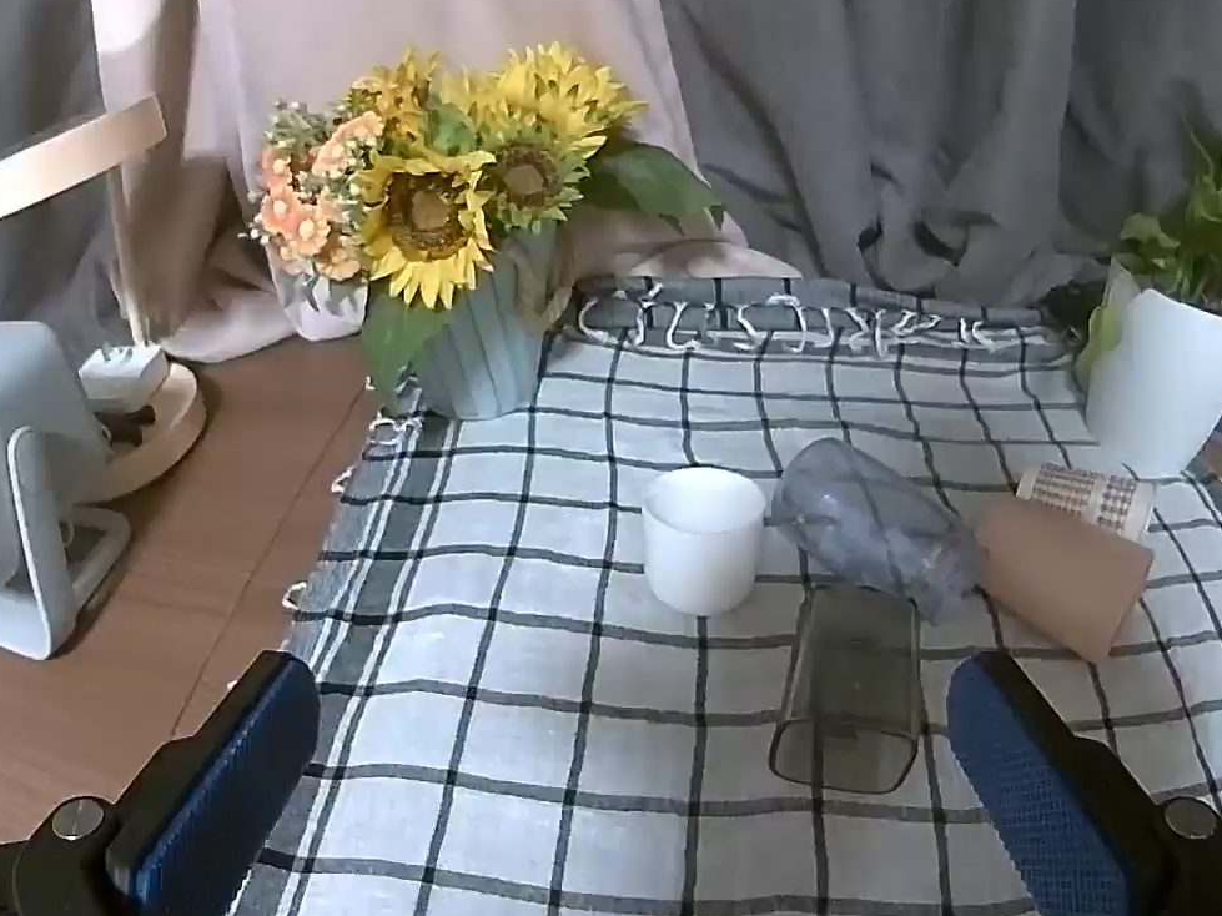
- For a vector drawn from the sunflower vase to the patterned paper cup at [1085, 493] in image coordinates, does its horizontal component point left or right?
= right
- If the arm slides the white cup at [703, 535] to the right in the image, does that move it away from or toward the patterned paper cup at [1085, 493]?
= toward
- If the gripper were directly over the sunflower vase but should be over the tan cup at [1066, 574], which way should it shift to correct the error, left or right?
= right
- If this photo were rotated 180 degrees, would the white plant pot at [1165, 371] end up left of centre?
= yes
